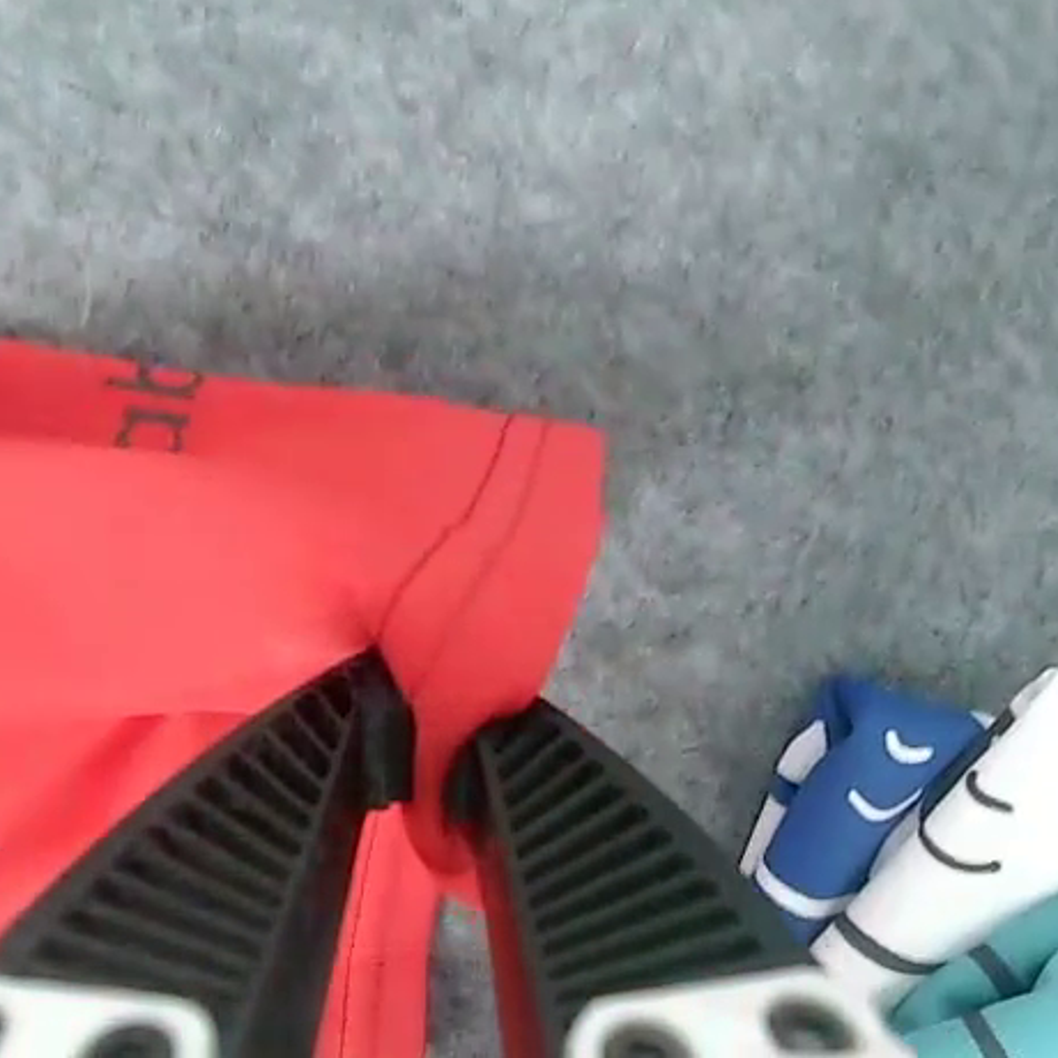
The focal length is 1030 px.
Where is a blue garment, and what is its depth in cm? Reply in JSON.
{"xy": [872, 746], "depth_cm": 21.2}
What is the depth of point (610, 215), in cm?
21.4
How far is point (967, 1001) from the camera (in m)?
0.20
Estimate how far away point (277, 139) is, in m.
0.20
